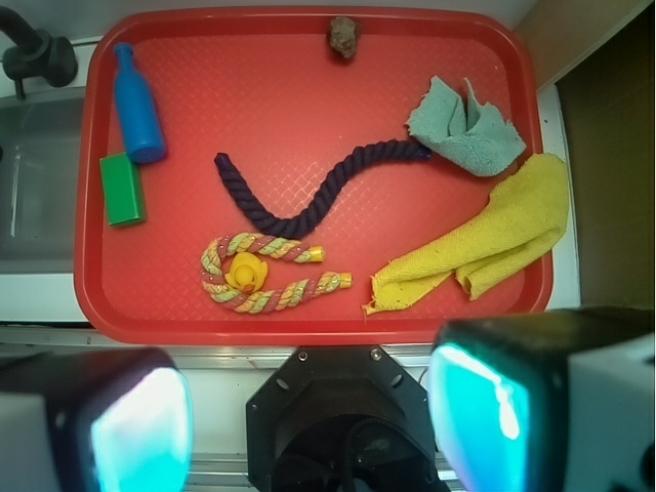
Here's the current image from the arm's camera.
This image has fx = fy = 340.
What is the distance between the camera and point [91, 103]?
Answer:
27.6 centimetres
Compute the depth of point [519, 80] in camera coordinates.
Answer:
28.8 centimetres
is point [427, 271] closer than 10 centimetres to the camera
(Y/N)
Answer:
N
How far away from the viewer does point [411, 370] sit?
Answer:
27.1 centimetres
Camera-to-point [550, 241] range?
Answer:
27.0 centimetres
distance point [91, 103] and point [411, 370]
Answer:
35.1 centimetres
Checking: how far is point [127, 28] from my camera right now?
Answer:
28.2 centimetres
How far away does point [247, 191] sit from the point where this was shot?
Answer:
27.2 centimetres
